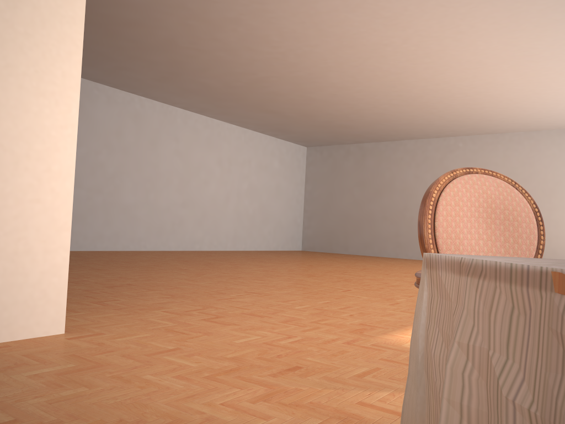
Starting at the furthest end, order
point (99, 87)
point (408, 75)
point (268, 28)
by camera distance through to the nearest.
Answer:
point (99, 87)
point (408, 75)
point (268, 28)

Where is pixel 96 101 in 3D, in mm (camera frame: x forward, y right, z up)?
(11650, -4421, 2776)

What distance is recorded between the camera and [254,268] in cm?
903

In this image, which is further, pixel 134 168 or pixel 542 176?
pixel 542 176

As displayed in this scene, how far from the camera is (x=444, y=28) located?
765 cm

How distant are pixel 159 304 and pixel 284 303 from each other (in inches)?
47.0

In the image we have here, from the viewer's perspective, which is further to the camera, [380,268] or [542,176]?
[542,176]

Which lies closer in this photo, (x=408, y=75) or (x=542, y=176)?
(x=408, y=75)

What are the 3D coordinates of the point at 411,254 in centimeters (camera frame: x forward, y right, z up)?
(1623, 429, -122)

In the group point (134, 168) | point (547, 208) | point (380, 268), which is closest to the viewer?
point (380, 268)

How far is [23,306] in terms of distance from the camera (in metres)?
2.83

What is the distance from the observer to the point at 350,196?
17.7 meters

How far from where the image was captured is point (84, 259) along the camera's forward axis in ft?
29.2

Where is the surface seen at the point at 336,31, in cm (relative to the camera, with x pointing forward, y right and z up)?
(798, 89, 304)

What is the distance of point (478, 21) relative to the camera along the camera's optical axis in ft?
24.1

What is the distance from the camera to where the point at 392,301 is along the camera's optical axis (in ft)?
17.7

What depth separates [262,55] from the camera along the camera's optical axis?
30.3 ft

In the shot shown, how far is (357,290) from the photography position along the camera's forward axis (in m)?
6.23

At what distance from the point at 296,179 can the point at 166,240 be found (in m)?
6.54

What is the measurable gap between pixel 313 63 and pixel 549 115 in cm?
686

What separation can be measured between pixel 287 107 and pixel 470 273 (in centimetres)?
1270

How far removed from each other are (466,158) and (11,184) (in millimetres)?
14644

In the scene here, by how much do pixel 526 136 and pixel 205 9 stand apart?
428 inches
